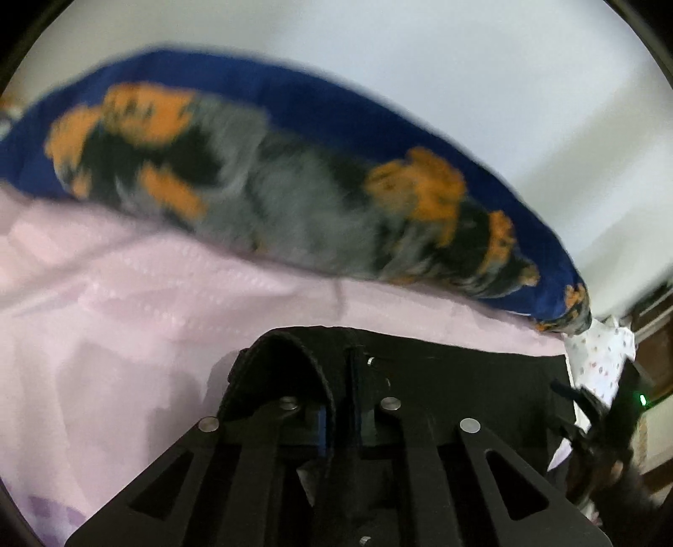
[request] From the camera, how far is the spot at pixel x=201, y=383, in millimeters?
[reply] Around 108 millimeters
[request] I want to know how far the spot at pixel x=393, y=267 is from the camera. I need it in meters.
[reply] Around 0.186 meters
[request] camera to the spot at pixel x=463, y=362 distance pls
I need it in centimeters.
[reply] Around 20.9 centimeters
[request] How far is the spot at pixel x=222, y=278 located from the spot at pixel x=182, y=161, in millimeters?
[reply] Around 70 millimeters
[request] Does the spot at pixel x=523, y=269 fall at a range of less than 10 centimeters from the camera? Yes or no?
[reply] No
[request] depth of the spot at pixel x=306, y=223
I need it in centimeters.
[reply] Around 14.2 centimeters
